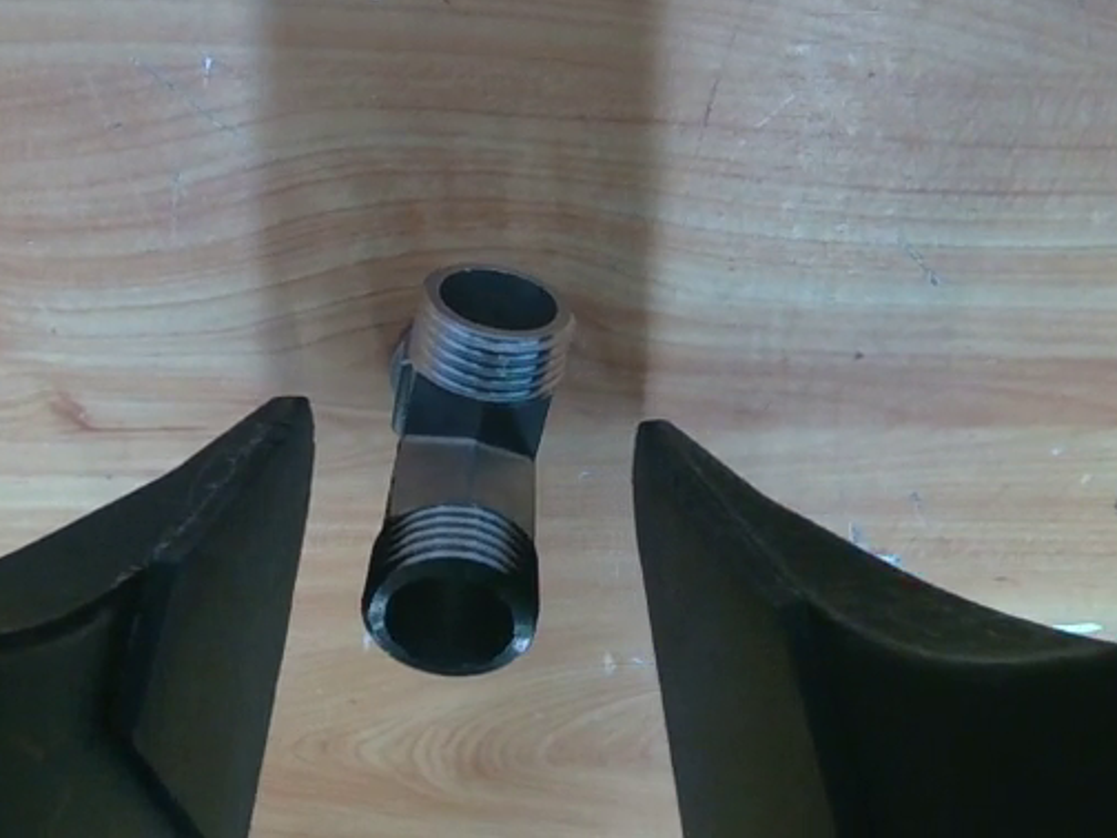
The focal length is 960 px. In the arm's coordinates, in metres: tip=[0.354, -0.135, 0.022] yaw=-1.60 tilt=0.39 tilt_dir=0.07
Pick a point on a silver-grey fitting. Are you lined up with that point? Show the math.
Silver-grey fitting: pixel (448, 599)
Where the gripper would land: (471, 434)
Gap right in the image ≈ 0.001 m
Gap up in the image ≈ 0.005 m (measured parallel to the ground, though from here the point appears below the landing spot)
Image right, in the arm's axes = (cos(yaw), sin(yaw)) = (cos(-1.60), sin(-1.60)) = (-0.029, -1.000)
Image up, in the arm's axes = (-sin(yaw), cos(yaw)) = (1.000, -0.029)
Move = gap right × image right + gap up × image up = 0.001 × (-0.029, -1.000) + 0.005 × (1.000, -0.029) = (0.005, -0.001) m
New position = tip + move = (0.354, -0.135) + (0.005, -0.001) = (0.359, -0.136) m
Distance to move = √(0.005² + (-0.001)²) = 0.005 m
Lined up (within 0.02 m)? 0.005 < 0.02, so yes
